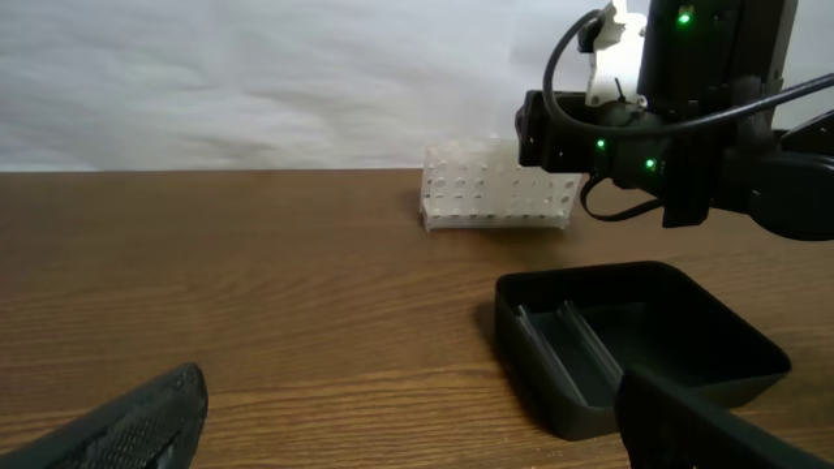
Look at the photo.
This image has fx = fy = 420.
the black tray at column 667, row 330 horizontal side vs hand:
right
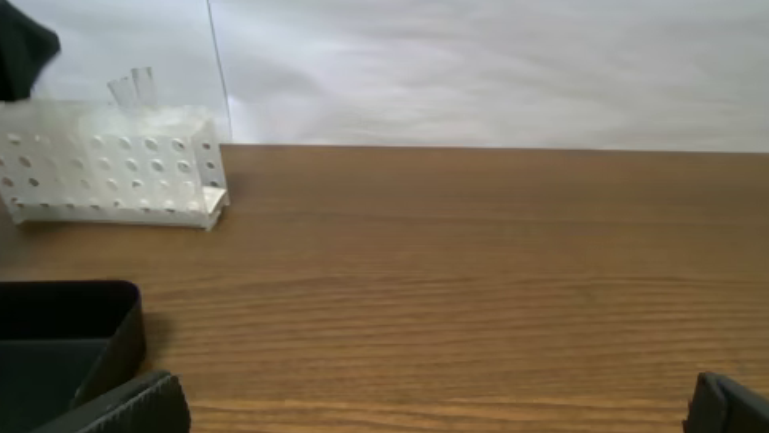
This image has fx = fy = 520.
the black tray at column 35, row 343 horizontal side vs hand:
left
